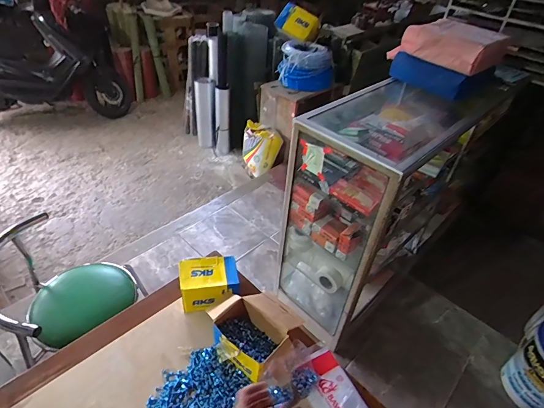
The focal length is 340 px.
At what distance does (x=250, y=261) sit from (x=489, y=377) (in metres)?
1.299

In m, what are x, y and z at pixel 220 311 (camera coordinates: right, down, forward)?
(-0.120, 0.252, 0.809)

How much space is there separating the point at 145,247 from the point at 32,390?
4.243 ft

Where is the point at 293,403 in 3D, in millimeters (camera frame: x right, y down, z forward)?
(46, 437, 755)

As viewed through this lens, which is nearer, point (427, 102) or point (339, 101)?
point (339, 101)

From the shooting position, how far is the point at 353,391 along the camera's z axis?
77.8 centimetres

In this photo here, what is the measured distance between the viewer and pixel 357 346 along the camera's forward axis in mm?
1717

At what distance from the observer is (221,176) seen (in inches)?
114.63

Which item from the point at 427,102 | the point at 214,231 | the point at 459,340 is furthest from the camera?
the point at 214,231

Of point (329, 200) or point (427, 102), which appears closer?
point (329, 200)

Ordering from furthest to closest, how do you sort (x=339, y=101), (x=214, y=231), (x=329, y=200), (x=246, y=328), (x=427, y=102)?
1. (x=214, y=231)
2. (x=427, y=102)
3. (x=339, y=101)
4. (x=329, y=200)
5. (x=246, y=328)

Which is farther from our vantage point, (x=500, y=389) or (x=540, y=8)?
(x=500, y=389)

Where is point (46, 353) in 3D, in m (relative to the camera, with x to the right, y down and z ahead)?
(-0.736, 0.488, 1.126)

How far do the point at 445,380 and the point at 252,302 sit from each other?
1.366 meters

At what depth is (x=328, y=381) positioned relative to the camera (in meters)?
0.799

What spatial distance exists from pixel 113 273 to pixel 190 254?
2.456ft

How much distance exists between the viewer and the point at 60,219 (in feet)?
8.094

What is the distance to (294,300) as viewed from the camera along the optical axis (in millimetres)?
1643

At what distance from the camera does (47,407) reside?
0.709 meters

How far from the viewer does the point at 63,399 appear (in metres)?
0.722

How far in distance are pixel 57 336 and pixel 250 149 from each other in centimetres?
201.4

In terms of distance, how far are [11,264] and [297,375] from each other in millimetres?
2029

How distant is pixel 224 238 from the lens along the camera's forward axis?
2.156 m
